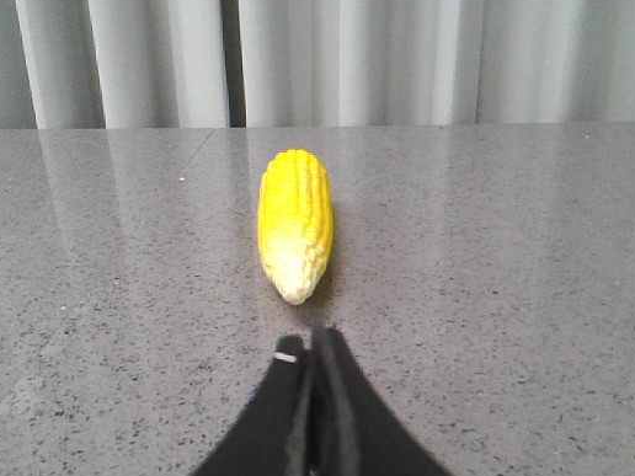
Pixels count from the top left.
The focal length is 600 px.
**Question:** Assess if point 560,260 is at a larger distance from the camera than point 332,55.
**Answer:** No.

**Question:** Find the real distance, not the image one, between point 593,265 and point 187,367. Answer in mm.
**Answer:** About 252 millimetres.

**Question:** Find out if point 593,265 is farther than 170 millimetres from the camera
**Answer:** Yes.

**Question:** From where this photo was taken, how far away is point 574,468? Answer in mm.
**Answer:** About 230 millimetres.

